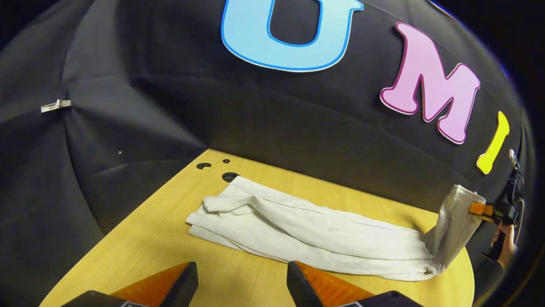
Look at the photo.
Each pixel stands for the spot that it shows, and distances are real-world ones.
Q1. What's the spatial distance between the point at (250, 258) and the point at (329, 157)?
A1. I get 38.3 centimeters.

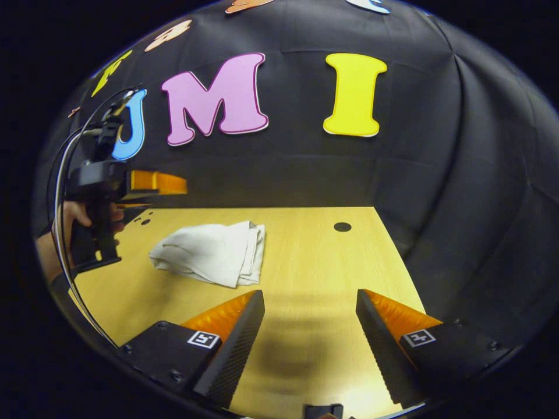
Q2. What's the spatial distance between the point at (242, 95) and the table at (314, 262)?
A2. I get 56.9 centimeters.

